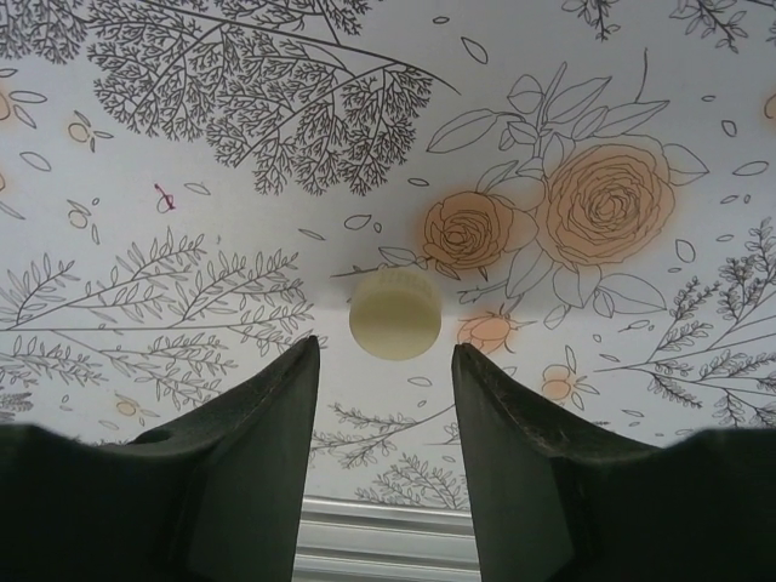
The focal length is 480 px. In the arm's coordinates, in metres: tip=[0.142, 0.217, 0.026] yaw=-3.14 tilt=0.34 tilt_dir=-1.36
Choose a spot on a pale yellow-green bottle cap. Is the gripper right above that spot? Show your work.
Pale yellow-green bottle cap: at (394, 313)
Going straight down, the gripper lands at: (386, 340)
Offset right in the image ≈ 0.003 m
Offset up in the image ≈ 0.010 m
Image right, in the arm's axes = (cos(yaw), sin(yaw)) = (cos(-3.14), sin(-3.14)) = (-1.000, -0.002)
Image up, in the arm's axes = (-sin(yaw), cos(yaw)) = (0.002, -1.000)
Move = offset right · image right + offset up · image up = 0.003 · (-1.000, -0.002) + 0.010 · (0.002, -1.000) = (-0.003, -0.010) m
Goal = tip + move = (0.142, 0.217) + (-0.003, -0.010) = (0.139, 0.207) m
Distance to move = √((-0.003)² + (-0.010)²) = 0.010 m
Lined up (within 0.02 m)? 0.010 < 0.02, so yes
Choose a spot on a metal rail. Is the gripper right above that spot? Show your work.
Metal rail: at (388, 538)
Going straight down, the gripper lands at: (386, 340)
Offset right in the image ≈ 0.001 m
Offset up in the image ≈ -0.131 m
Image right, in the arm's axes = (cos(yaw), sin(yaw)) = (cos(-3.14), sin(-3.14)) = (-1.000, -0.002)
Image up, in the arm's axes = (-sin(yaw), cos(yaw)) = (0.002, -1.000)
Move = offset right · image right + offset up · image up = 0.001 · (-1.000, -0.002) + (-0.131) · (0.002, -1.000) = (-0.001, 0.131) m
Goal = tip + move = (0.142, 0.217) + (-0.001, 0.131) = (0.141, 0.348) m
Distance to move = √((-0.001)² + 0.131²) = 0.131 m
Lined up (within 0.02 m)? 0.131 ≥ 0.02, so no
